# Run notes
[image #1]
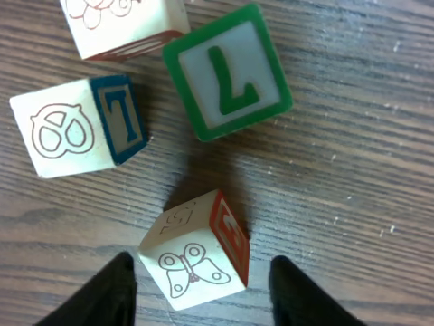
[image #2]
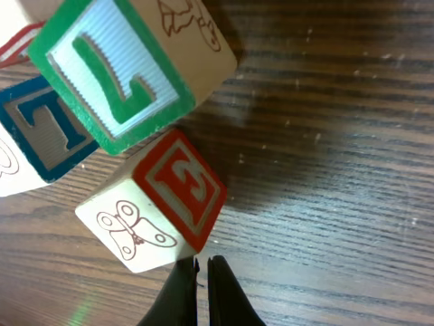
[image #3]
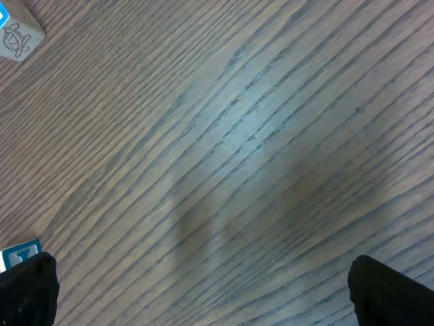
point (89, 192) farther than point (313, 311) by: 3.1cm
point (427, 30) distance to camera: 15.5cm
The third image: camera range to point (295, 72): 17.1cm
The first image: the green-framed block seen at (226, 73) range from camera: 8.0cm
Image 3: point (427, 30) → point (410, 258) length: 12.2cm
